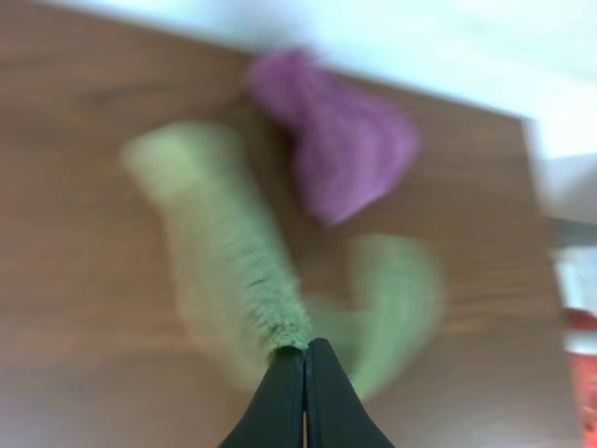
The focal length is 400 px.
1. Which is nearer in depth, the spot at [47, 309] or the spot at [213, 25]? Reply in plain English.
Of the spot at [47, 309] and the spot at [213, 25], the shallower in depth is the spot at [47, 309].
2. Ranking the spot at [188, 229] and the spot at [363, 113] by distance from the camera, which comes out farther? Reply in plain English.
Out of the spot at [188, 229] and the spot at [363, 113], the one further from the camera is the spot at [363, 113].
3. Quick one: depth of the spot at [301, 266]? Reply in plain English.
Looking through the camera, the spot at [301, 266] is about 46 cm away.
